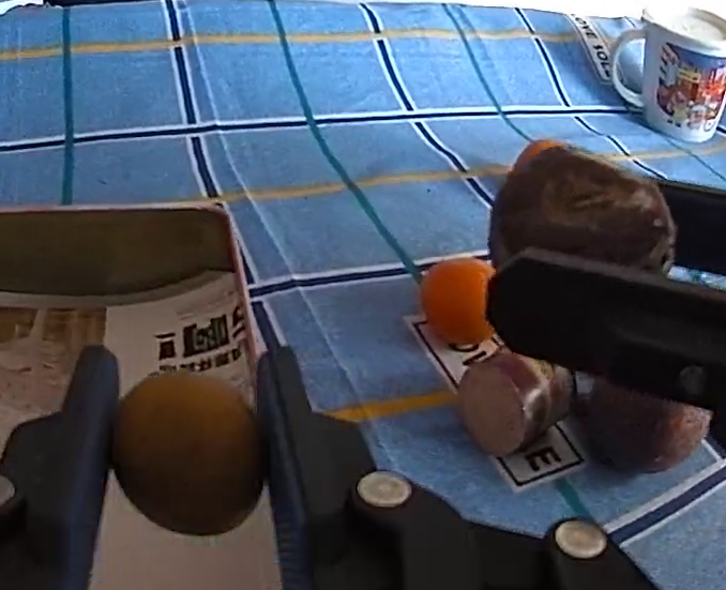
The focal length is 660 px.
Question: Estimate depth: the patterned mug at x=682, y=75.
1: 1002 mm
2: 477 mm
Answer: 2: 477 mm

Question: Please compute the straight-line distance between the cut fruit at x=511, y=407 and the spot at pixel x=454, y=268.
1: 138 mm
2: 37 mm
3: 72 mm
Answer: 3: 72 mm

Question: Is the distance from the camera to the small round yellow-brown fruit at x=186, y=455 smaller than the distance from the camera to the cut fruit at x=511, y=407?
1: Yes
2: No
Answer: 1: Yes

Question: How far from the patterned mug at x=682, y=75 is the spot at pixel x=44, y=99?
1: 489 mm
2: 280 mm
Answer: 1: 489 mm

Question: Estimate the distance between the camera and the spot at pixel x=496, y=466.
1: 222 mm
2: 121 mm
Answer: 1: 222 mm

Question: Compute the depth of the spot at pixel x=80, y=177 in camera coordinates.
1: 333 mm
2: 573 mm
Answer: 1: 333 mm

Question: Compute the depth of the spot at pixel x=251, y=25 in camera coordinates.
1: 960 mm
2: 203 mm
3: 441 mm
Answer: 3: 441 mm

